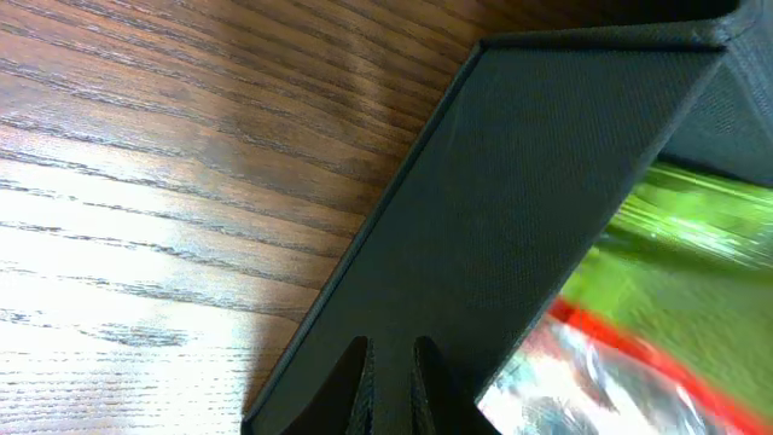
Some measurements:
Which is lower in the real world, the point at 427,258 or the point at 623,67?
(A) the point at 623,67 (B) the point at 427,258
B
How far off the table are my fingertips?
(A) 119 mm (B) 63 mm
B
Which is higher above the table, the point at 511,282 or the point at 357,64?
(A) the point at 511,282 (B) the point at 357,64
A
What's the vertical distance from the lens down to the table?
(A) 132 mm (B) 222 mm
A
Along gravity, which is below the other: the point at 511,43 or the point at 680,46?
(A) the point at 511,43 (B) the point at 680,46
A
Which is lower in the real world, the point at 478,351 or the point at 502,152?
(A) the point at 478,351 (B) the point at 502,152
B
